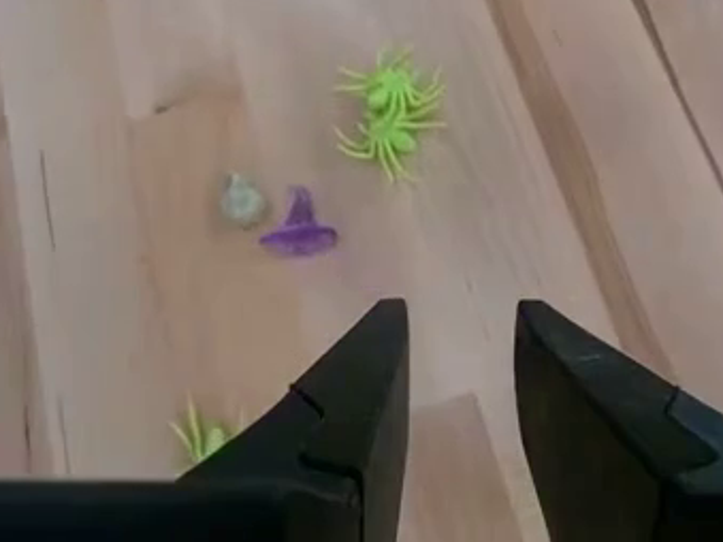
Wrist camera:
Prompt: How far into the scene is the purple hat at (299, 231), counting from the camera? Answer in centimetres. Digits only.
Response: 22.0

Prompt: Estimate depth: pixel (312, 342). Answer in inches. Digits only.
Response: 8.5

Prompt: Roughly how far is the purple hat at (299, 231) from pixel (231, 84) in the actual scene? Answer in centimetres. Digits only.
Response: 6.0

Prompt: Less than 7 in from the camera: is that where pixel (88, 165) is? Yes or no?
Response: No

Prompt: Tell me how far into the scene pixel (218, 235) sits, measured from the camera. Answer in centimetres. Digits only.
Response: 22.9

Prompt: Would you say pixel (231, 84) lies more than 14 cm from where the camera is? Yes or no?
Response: Yes

